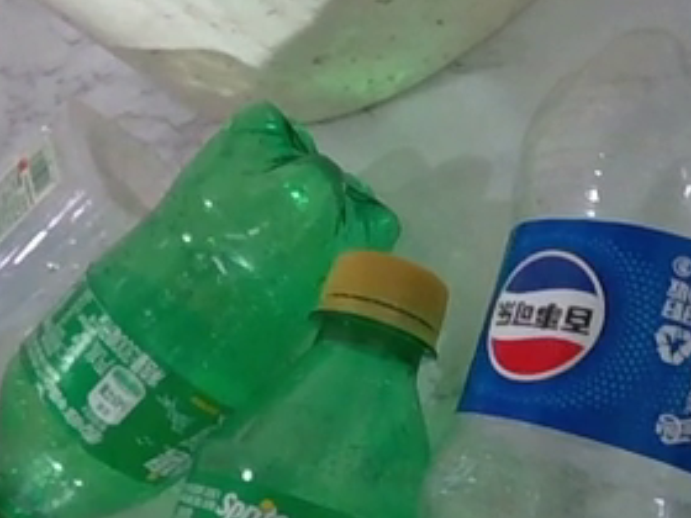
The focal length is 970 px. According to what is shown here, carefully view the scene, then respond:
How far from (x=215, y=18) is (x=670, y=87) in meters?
0.133

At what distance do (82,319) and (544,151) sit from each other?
12.6 centimetres

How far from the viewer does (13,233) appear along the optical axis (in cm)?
28.9

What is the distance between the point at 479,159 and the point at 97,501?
5.68 inches

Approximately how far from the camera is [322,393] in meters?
0.218

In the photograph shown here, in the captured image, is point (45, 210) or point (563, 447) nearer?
point (563, 447)

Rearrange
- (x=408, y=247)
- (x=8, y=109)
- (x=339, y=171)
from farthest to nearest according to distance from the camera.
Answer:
(x=8, y=109) > (x=408, y=247) > (x=339, y=171)

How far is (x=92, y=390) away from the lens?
24.7 centimetres

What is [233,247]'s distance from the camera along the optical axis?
0.243 m

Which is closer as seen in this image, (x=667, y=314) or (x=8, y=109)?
(x=667, y=314)

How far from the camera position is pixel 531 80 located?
0.285 metres

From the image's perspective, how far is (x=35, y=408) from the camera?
0.254 metres

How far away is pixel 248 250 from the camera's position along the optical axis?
24.2cm

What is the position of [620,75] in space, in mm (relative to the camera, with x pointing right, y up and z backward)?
(56, 37, -198)

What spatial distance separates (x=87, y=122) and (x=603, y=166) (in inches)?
6.69

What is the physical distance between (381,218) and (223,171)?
4.4cm

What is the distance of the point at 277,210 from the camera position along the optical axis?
243 millimetres

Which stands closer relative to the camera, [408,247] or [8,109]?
[408,247]

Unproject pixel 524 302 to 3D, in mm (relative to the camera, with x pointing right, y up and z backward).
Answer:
(35, -8, -190)

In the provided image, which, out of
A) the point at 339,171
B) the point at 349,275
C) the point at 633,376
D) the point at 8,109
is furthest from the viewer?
the point at 8,109

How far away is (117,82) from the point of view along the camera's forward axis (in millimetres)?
402

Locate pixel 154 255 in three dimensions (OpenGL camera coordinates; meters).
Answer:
(-0.050, 0.001, -0.250)

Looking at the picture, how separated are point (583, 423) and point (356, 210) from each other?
0.326 feet
